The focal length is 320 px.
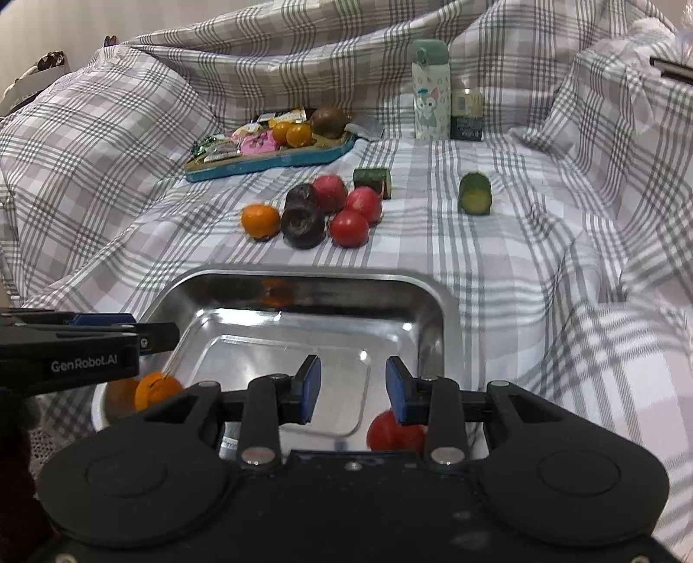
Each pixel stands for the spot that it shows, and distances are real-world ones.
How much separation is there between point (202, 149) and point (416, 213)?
0.424 metres

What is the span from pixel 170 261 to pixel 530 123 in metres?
0.593

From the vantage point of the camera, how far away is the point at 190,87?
0.544m

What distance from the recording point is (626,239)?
0.800ft

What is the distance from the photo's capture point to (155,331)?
0.495ft

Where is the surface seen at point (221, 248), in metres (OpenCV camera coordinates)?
(-0.141, -0.039, 0.320)

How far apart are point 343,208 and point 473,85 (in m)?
0.374

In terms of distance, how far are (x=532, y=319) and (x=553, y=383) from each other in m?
0.090

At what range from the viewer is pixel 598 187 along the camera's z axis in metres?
0.323

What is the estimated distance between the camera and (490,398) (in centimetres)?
8.2

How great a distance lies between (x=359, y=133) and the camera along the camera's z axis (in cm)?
48.7

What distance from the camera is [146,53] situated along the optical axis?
0.484 metres

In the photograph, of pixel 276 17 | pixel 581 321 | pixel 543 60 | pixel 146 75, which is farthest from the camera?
pixel 146 75

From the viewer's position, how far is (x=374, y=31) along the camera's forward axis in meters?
0.458

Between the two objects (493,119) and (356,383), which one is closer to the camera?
(356,383)

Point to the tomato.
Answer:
(392, 429)

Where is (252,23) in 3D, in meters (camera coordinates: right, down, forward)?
(-0.196, -0.499, 0.442)

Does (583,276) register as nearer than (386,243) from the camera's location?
Yes
